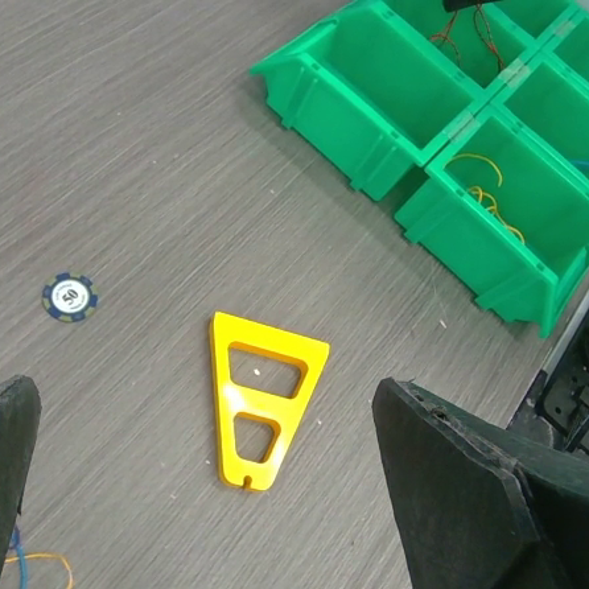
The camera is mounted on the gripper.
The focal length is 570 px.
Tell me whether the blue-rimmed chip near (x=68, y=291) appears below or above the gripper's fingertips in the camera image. above
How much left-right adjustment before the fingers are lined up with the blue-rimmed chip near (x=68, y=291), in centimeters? left 11.5 cm
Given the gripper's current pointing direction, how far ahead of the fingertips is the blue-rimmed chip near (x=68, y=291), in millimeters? 212 mm
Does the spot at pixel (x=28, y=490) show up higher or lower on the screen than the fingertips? lower
